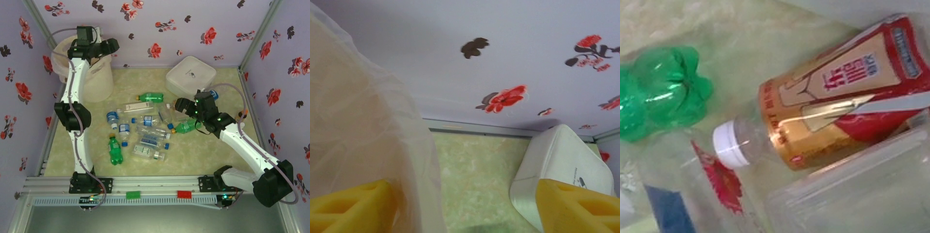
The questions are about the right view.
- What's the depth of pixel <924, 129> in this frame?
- about 8.9 inches
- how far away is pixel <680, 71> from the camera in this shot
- about 12.3 inches
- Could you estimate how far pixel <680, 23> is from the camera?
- about 15.3 inches
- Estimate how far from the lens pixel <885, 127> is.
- about 9.5 inches
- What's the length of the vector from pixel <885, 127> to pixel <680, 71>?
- about 5.7 inches
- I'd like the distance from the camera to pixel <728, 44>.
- about 14.2 inches
